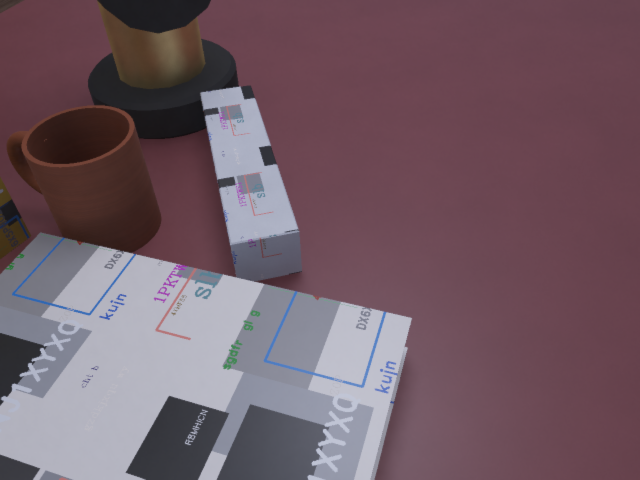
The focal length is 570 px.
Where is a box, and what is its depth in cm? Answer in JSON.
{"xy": [250, 187], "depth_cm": 38.2}
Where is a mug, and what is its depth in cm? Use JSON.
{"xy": [95, 187], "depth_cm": 35.0}
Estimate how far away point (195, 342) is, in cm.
30.5
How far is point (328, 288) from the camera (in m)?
0.367
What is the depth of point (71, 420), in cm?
27.4
